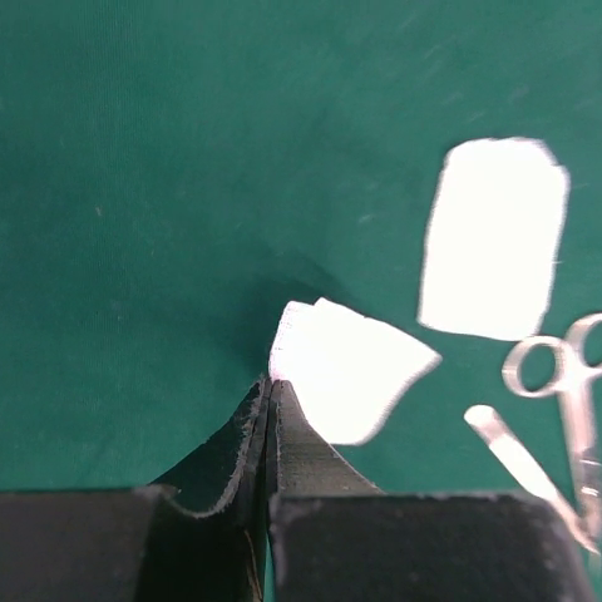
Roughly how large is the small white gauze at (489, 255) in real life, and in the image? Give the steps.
Real size: about 7.3 cm
Endpoints: (476, 334), (511, 138)
Apparent size = sqrt((511 - 476)^2 + (334 - 138)^2) = 199 px
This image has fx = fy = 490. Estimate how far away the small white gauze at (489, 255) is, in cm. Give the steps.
Depth = focal length * real size / apparent size = 490 * 7.3 / 199 = 18.0 cm
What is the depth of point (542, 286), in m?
0.189
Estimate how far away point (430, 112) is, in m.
0.159
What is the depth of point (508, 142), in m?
0.167
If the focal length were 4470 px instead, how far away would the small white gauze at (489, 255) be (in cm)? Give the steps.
Depth = focal length * real size / apparent size = 4470 * 7.3 / 199 = 164.0 cm
